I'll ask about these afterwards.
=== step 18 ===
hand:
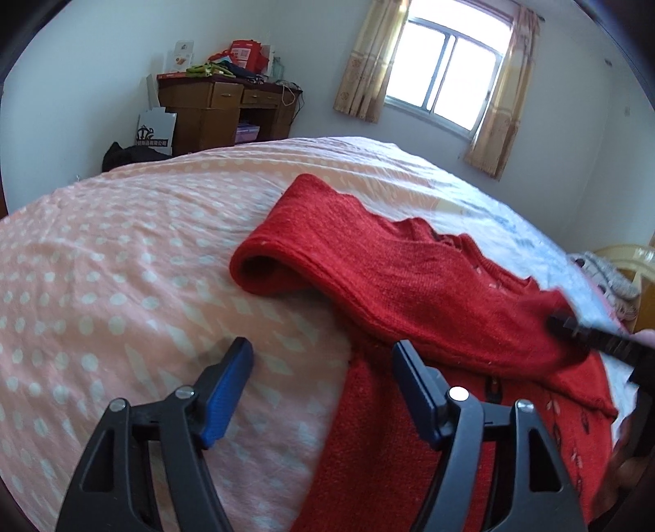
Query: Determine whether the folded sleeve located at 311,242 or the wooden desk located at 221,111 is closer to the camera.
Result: The folded sleeve
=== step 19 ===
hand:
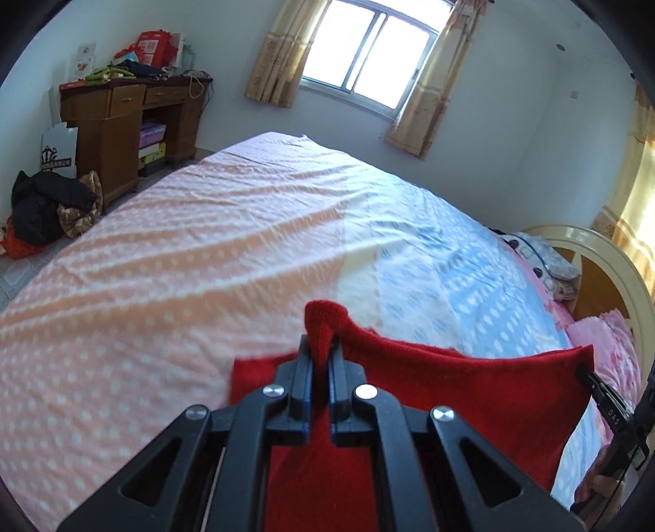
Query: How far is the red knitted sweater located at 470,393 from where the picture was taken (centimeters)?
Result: 13.2 cm
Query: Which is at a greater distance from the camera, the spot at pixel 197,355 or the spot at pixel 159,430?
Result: The spot at pixel 197,355
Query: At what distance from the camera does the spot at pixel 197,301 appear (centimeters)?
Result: 22.4 cm
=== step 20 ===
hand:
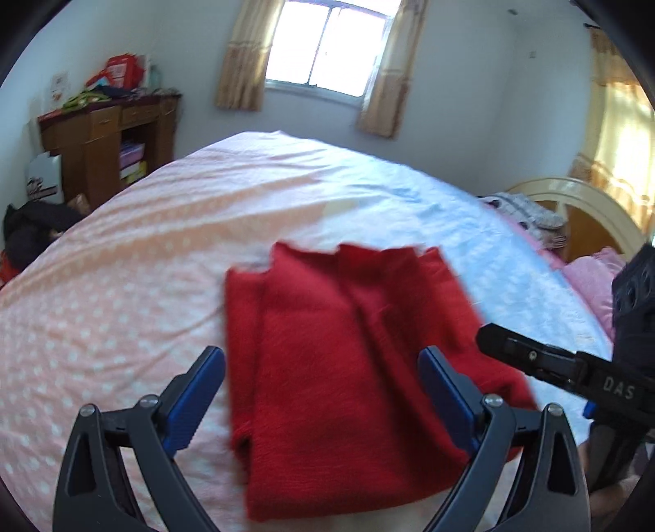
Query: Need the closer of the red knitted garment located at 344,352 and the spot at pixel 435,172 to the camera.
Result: The red knitted garment located at 344,352
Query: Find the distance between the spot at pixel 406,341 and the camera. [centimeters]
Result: 18.2 cm
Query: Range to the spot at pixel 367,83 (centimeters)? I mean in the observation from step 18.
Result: 154.8 cm
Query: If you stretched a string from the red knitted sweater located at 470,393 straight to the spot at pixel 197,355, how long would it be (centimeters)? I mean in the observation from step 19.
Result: 21.8 cm
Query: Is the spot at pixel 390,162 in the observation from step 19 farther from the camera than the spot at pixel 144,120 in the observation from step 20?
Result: Yes
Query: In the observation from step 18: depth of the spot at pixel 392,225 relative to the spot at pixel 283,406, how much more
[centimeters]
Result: 15.7 cm
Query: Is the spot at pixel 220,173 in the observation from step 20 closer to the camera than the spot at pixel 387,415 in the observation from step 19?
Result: No
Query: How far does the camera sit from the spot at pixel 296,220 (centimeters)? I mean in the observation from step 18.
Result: 15.2 cm
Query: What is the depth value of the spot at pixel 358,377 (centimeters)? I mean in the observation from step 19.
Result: 8.6 cm
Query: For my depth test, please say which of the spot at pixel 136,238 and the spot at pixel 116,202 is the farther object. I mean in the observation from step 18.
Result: The spot at pixel 116,202
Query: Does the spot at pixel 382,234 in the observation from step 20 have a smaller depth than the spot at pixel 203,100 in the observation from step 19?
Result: Yes
